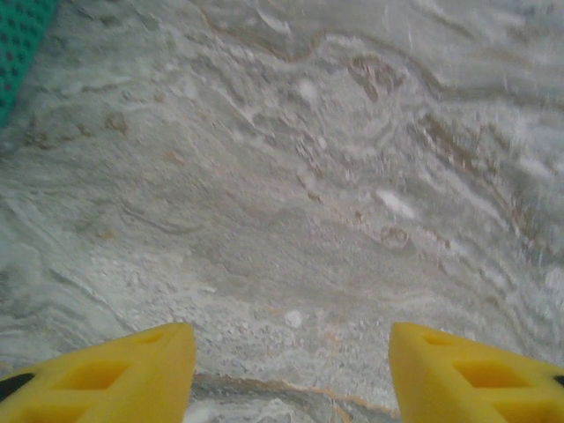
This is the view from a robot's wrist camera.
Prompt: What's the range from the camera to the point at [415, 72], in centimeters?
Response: 31.0

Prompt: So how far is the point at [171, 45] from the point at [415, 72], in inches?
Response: 8.2

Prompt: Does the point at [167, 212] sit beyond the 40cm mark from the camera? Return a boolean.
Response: false

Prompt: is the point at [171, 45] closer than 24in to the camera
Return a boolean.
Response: true

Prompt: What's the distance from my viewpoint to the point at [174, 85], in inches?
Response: 9.5

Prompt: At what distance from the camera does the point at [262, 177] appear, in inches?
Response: 9.2

